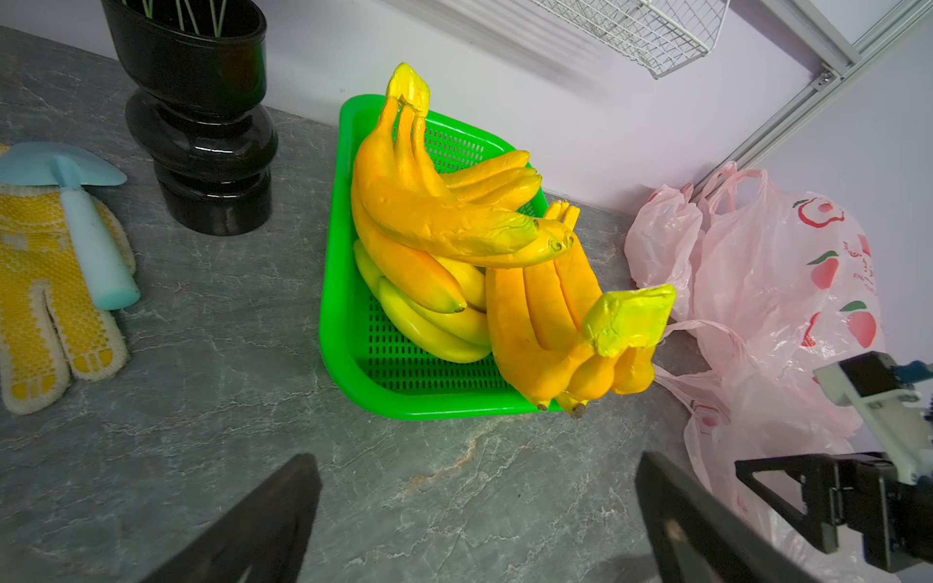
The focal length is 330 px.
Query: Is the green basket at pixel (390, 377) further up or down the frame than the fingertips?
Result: up
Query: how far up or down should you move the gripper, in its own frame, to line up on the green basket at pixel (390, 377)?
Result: down: 0.135 meters
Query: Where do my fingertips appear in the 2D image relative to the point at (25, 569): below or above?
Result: above
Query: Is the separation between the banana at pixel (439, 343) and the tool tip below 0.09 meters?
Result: no
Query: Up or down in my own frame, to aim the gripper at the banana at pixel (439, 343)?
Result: down
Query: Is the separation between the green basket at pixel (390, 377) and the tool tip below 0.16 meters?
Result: no
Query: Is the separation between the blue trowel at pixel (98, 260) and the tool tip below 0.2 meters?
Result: no
